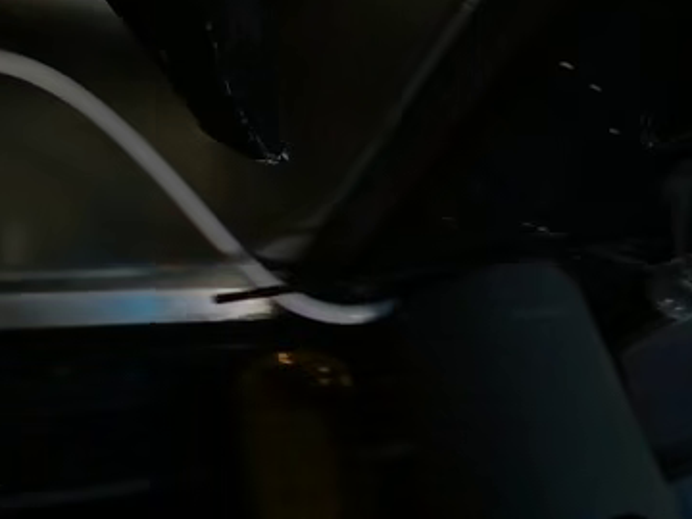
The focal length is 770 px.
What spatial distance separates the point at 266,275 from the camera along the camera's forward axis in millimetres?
399

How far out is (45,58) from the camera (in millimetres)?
412

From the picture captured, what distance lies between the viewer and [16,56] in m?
0.384

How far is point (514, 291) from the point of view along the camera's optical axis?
1.253ft

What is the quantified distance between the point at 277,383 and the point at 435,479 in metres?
0.124

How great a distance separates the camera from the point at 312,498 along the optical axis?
451 mm

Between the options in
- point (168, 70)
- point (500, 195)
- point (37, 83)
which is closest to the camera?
point (168, 70)

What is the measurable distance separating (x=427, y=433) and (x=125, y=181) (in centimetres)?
20.2

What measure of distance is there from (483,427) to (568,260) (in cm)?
10.5

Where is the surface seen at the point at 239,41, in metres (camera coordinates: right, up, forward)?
(-0.011, 0.023, 0.082)

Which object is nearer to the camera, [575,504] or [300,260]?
[575,504]

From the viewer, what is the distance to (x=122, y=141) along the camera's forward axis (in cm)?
38.8

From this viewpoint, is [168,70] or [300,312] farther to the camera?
[300,312]

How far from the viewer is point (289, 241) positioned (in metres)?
0.398

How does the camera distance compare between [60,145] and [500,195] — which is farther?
[60,145]

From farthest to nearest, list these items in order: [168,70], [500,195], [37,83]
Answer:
1. [37,83]
2. [500,195]
3. [168,70]

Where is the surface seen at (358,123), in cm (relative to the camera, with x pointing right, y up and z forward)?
(0.6, 6.0, 33.8)

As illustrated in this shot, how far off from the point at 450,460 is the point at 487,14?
8.34 inches

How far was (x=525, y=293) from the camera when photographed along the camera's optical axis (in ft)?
1.253

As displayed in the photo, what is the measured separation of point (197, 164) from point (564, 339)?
20.8 cm

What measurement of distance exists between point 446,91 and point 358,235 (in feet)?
0.333

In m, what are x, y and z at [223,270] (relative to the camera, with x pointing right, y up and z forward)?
(-0.063, -0.005, 0.407)

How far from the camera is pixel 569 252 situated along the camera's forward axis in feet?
1.309
